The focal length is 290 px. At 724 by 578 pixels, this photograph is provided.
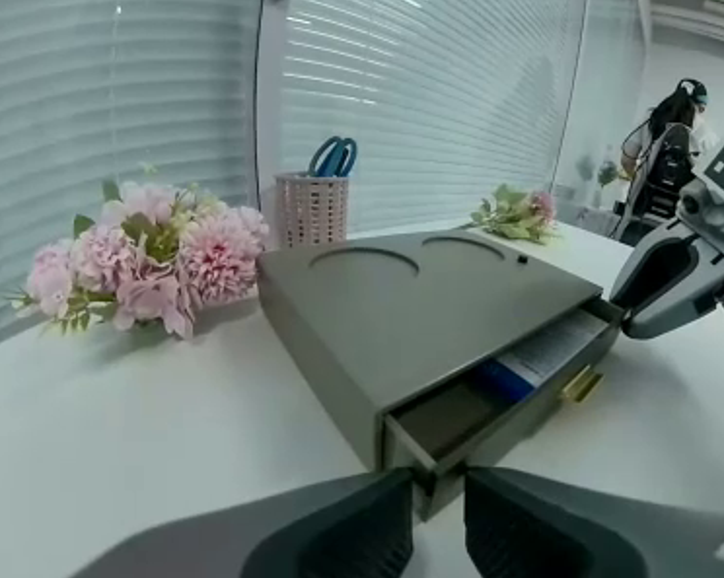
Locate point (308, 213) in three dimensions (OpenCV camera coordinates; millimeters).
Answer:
(-60, -84, 333)

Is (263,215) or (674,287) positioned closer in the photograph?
(674,287)

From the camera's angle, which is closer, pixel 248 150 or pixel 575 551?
pixel 575 551

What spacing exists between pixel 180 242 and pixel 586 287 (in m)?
0.305

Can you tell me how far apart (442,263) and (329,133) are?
12.33 inches

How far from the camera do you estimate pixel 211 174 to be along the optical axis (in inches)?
13.55

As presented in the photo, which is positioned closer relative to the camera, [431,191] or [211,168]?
[211,168]

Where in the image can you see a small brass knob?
[582,388]

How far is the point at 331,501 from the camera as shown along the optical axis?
6.9 centimetres

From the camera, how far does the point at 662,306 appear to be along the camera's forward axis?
14.5cm

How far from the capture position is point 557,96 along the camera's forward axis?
0.769 meters

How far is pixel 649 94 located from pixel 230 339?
392.4 centimetres

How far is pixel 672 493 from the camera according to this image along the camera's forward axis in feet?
0.242

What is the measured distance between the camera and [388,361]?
5.11 inches

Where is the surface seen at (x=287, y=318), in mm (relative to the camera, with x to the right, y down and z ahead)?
(-46, 17, 183)

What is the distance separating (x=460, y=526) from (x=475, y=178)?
73.1cm

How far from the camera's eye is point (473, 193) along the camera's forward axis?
0.685m

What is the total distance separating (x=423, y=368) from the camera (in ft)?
0.389
